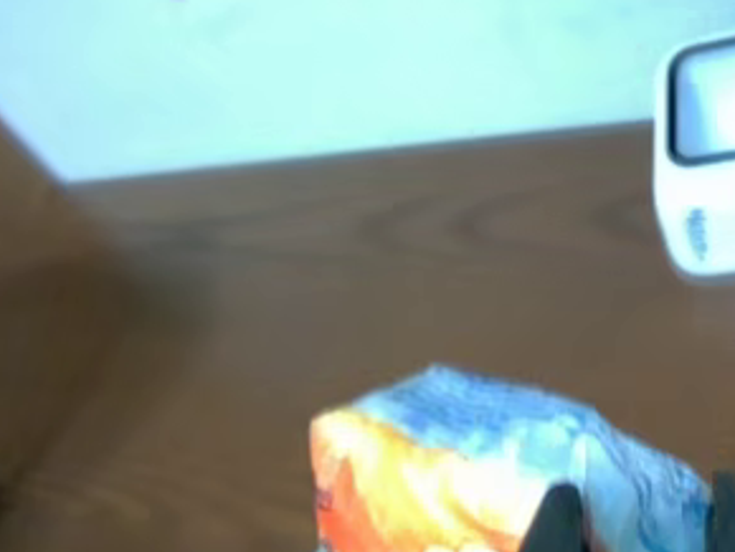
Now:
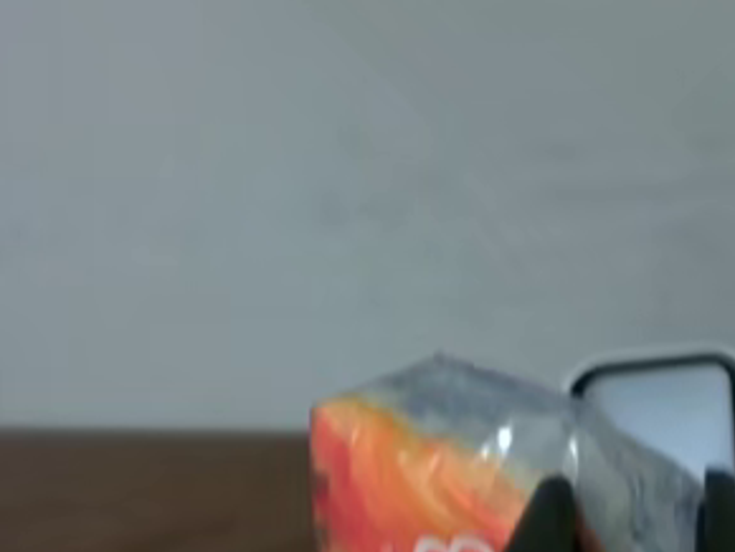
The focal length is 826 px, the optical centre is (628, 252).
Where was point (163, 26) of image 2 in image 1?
out of view
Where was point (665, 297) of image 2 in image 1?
out of view
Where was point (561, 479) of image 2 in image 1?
on the gripper
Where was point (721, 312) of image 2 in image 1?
out of view
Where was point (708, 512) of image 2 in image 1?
on the gripper
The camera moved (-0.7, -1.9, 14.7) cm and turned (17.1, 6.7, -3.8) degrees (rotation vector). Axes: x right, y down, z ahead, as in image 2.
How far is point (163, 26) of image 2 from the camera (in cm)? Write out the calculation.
Same point in image 1: out of view, so can't triangulate
Estimated depth ≈ 38.3 cm
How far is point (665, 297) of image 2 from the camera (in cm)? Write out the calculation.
Same point in image 1: out of view, so can't triangulate
Estimated depth ≈ 37.9 cm
